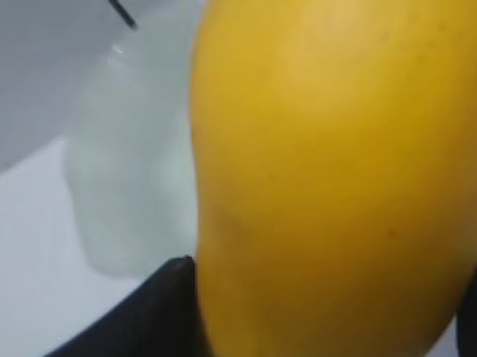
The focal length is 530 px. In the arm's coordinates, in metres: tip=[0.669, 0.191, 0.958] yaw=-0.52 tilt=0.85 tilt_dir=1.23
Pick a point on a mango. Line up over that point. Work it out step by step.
Mango: pixel (348, 131)
Where the gripper would land: (327, 311)
Error right in the image ≈ 0.014 m
Error up in the image ≈ 0.015 m
Image right, in the arm's axes = (cos(yaw), sin(yaw)) = (cos(-0.52), sin(-0.52)) = (0.868, -0.497)
Image up, in the arm's axes = (-sin(yaw), cos(yaw)) = (0.497, 0.868)
Move = error right * image right + error up * image up = 0.014 * (0.868, -0.497) + 0.015 * (0.497, 0.868) = (0.020, 0.006) m
Target = tip + move = (0.669, 0.191) + (0.020, 0.006) = (0.689, 0.197) m
Distance to move = sqrt(0.020^2 + 0.006^2) = 0.021 m
Lined up before the move (within 0.02 m)? 0.021 >= 0.02, so no
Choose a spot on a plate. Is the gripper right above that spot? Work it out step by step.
Plate: pixel (133, 175)
Where the gripper would land: (327, 311)
Error right in the image ≈ -0.149 m
Error up in the image ≈ 0.113 m
Image right, in the arm's axes = (cos(yaw), sin(yaw)) = (cos(-0.52), sin(-0.52)) = (0.868, -0.497)
Image up, in the arm's axes = (-sin(yaw), cos(yaw)) = (0.497, 0.868)
Move = error right * image right + error up * image up = -0.149 * (0.868, -0.497) + 0.113 * (0.497, 0.868) = (-0.073, 0.172) m
Target = tip + move = (0.669, 0.191) + (-0.073, 0.172) = (0.596, 0.363) m
Distance to move = sqrt((-0.073)^2 + 0.172^2) = 0.187 m
Lined up (within 0.02 m)? 0.187 >= 0.02, so no
